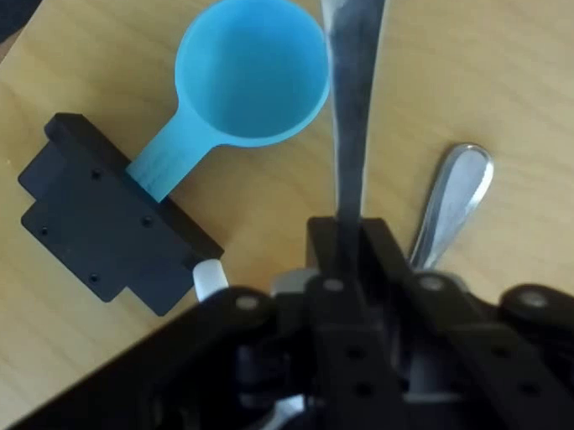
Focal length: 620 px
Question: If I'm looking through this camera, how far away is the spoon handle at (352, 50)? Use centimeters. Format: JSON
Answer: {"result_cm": 15.7}

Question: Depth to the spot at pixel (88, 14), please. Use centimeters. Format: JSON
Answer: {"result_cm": 30.5}

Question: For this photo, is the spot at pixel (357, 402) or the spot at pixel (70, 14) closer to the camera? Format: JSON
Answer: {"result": "spot at pixel (357, 402)"}

